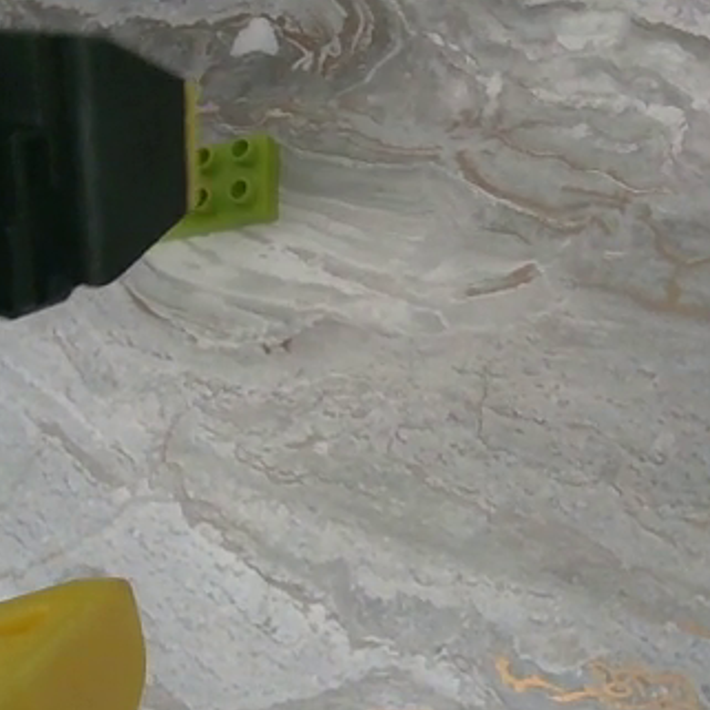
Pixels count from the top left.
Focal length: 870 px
Pushing it toward the image centre, which direction does the lime green plastic brick at (x=237, y=173) go: right or left?

Right.

If x were measured rightward from the left edge, which of the lime green plastic brick at (x=237, y=173) and the image centre would have the higher x, the object or the centre?

The centre.

